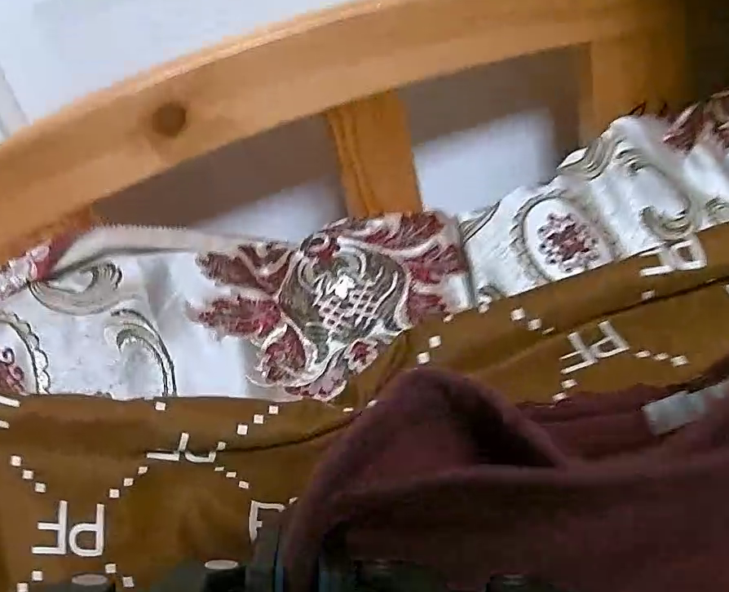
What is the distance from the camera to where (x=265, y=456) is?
0.264m

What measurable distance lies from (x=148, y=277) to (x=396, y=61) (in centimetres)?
18.8

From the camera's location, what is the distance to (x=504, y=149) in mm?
434

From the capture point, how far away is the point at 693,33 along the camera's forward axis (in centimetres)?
38.5

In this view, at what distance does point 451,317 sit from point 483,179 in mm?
187

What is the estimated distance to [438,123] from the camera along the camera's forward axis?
0.400m

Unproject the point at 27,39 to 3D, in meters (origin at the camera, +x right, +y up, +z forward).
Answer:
(-0.203, 0.170, 0.311)

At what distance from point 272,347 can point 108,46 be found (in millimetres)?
220

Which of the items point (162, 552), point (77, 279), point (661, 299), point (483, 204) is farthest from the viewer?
point (483, 204)

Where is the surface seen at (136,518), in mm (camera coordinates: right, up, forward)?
(-100, -97, 239)

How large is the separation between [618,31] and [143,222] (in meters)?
0.345

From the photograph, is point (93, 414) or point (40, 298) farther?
point (40, 298)

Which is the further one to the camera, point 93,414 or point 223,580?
point 93,414

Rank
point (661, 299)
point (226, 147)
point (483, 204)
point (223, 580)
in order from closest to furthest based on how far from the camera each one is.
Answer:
point (223, 580) < point (661, 299) < point (226, 147) < point (483, 204)

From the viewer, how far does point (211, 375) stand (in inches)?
11.70

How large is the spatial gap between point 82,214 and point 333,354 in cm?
16.5

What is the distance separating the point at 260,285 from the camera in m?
0.344

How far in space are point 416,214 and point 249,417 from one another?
6.65 inches

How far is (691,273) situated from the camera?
25.6 centimetres

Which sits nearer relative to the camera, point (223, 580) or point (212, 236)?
point (223, 580)

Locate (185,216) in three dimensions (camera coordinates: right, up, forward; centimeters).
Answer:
(-11.1, 5.2, 36.5)

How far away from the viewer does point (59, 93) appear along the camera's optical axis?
337 millimetres

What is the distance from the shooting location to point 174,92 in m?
0.302
